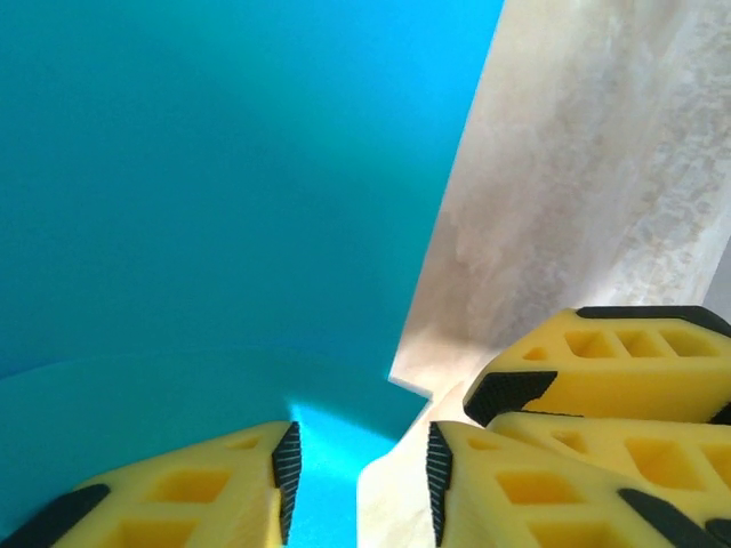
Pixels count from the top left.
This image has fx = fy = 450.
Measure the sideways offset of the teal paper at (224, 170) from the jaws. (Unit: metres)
0.020 metres to the left
